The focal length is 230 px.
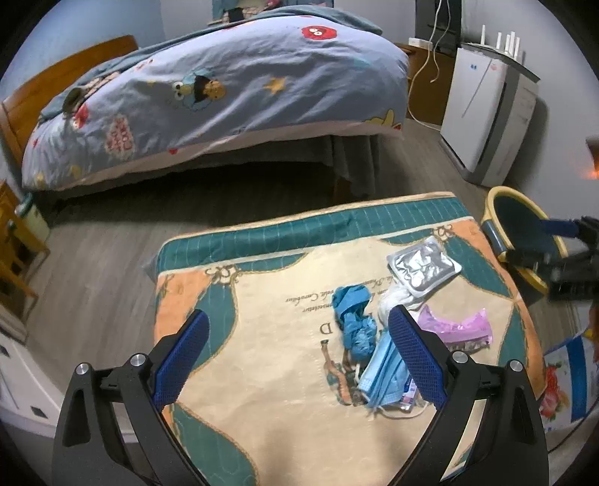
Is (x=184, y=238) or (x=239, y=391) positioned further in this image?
(x=184, y=238)

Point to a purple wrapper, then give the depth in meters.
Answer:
(460, 326), 0.211 meters

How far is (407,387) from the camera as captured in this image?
18.0cm

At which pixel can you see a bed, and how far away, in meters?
(209, 94), 0.424 meters

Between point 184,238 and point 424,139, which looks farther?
point 424,139

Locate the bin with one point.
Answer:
(523, 227)

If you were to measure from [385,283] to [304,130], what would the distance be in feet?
1.142

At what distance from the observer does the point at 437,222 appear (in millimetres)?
318

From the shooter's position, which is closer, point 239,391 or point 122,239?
point 239,391

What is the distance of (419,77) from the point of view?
36.11 inches

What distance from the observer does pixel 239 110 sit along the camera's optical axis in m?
0.435

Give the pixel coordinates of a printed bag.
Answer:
(565,381)

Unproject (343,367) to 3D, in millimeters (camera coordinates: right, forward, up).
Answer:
(45, 212, -124)

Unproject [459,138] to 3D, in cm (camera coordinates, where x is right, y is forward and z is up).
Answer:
(72.0, 77.0, 49.3)

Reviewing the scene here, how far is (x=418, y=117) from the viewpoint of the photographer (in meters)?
1.134

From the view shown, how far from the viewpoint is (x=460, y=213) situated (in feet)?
1.070

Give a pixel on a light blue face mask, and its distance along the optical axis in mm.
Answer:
(386, 369), 176 mm

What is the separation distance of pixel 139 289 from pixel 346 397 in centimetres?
59.9

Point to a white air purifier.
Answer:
(491, 122)

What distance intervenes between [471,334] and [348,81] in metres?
0.453

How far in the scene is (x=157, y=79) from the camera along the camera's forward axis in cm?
40.0

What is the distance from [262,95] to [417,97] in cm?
114.5

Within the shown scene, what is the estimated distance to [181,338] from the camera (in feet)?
0.265
